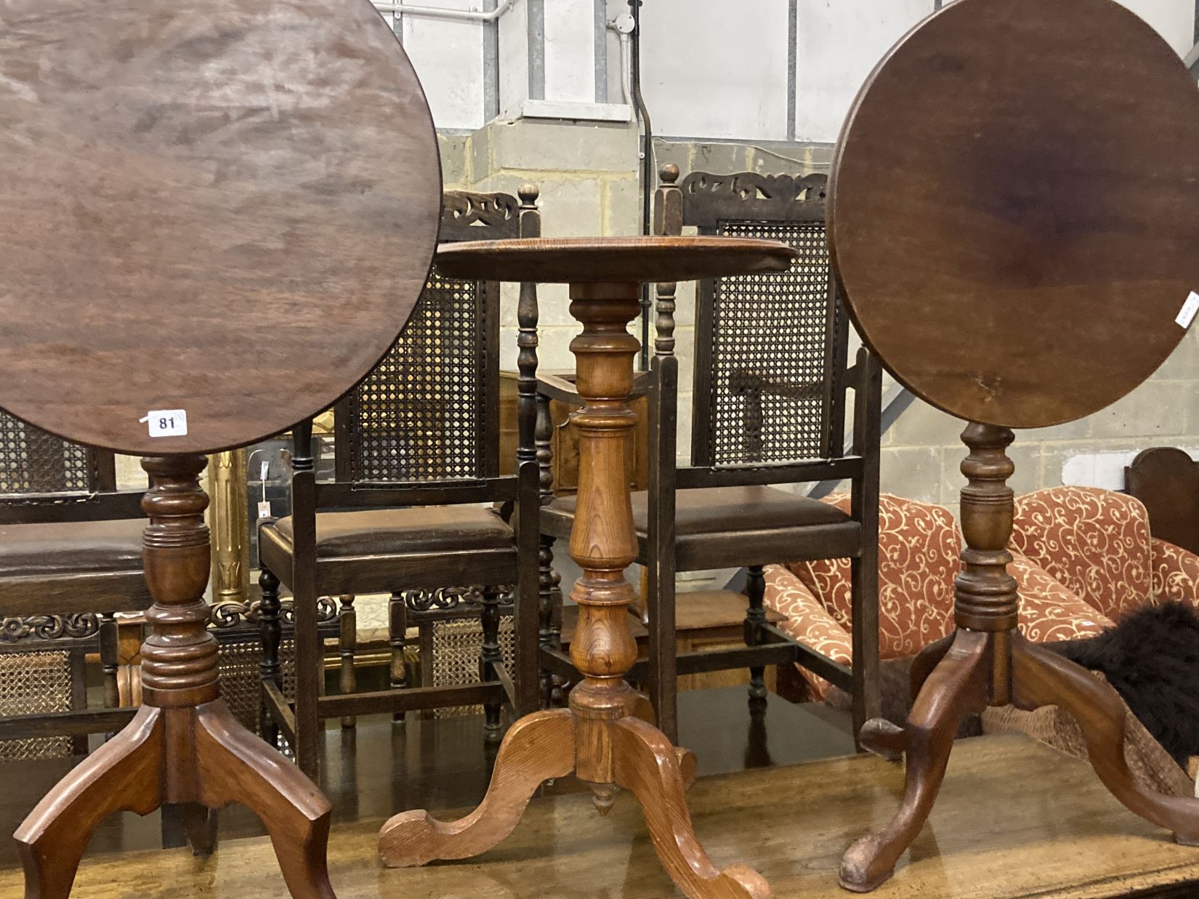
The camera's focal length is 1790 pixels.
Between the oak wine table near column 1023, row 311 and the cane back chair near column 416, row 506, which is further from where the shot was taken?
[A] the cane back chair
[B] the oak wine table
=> A
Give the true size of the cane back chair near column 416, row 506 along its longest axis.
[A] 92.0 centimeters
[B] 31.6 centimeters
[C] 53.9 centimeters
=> A
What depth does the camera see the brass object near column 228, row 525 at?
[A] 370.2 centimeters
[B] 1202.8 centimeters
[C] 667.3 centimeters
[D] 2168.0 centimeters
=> A
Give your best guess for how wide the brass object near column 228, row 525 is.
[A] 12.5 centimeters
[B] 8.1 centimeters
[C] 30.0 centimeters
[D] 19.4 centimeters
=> B
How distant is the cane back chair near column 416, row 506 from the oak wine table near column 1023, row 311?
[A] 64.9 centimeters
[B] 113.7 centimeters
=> B
